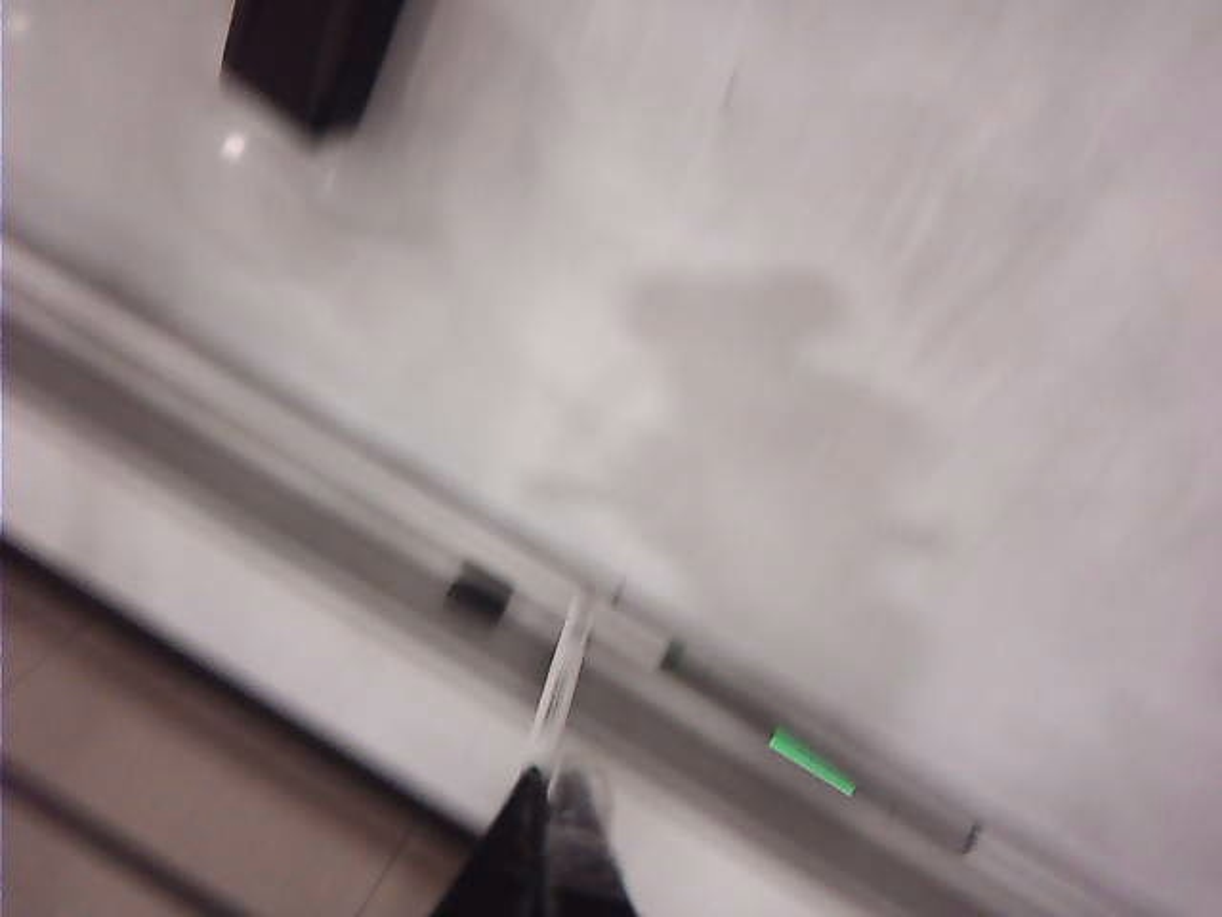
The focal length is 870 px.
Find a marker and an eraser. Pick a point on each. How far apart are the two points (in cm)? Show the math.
Marker: pixel (564, 677), depth ≈ 43.5 cm
Eraser: pixel (316, 54), depth ≈ 32.8 cm
Offset across the image ≈ 27.5 cm
Depth offset = 43.5 - 32.8 = 10.7 cm
Distance = √(offset across the image² + depth offset²) = √(27.5² + 10.7²) = 29.5 cm
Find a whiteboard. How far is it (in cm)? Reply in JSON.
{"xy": [917, 287], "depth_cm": 31.9}
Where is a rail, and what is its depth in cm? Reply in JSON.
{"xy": [346, 518], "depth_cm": 48.6}
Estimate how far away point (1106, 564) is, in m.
0.351
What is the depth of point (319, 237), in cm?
42.4
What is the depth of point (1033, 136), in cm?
27.8
